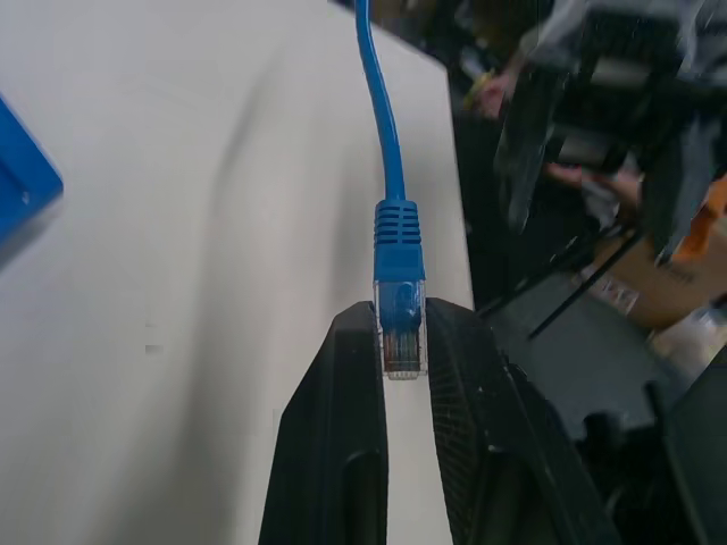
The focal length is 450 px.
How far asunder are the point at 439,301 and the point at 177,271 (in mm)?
147

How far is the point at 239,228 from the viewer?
237mm

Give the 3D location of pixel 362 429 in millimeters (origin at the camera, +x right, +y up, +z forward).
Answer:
(0, -22, 62)

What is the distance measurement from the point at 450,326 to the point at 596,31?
0.477ft

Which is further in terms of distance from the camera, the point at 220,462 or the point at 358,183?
the point at 358,183

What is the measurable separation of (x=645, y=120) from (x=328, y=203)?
176 mm

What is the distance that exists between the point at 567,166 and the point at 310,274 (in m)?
0.136

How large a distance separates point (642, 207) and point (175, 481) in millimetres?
193

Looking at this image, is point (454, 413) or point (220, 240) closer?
point (454, 413)

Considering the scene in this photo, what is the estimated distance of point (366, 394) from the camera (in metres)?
0.067

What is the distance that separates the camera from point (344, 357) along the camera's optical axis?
0.245 ft

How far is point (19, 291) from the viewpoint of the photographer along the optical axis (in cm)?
15.9

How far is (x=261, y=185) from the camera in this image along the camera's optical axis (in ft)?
0.879

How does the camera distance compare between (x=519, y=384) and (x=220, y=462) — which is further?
(x=220, y=462)

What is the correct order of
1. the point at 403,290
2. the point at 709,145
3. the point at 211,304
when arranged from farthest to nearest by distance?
the point at 211,304
the point at 709,145
the point at 403,290

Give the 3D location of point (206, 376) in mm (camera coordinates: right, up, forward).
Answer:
(-63, -41, 179)

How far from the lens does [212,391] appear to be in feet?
0.581

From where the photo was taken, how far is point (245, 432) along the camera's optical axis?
17.4cm

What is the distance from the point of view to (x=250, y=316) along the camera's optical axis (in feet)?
0.680

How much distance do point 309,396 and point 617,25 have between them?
0.570 feet

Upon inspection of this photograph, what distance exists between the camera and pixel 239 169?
0.878 ft

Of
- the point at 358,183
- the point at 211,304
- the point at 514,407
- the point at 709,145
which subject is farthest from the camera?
the point at 358,183

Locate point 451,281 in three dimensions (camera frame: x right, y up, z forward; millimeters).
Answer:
(58, -5, 296)
